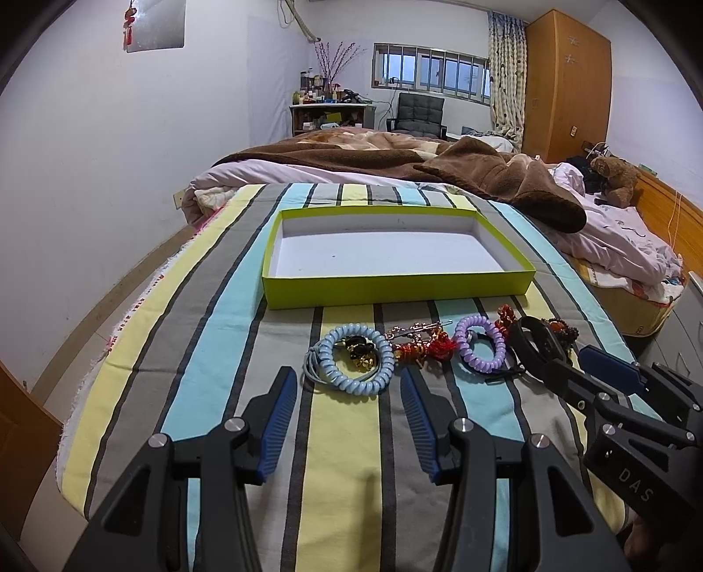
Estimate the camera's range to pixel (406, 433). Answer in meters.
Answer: 0.153 meters
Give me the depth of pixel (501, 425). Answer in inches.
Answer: 5.9 inches
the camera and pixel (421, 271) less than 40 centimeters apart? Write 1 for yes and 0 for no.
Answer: 1
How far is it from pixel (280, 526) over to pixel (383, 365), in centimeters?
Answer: 12.6 centimeters
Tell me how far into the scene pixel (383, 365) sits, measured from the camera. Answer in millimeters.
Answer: 185 millimeters
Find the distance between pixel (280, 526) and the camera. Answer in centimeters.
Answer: 10.6 centimeters
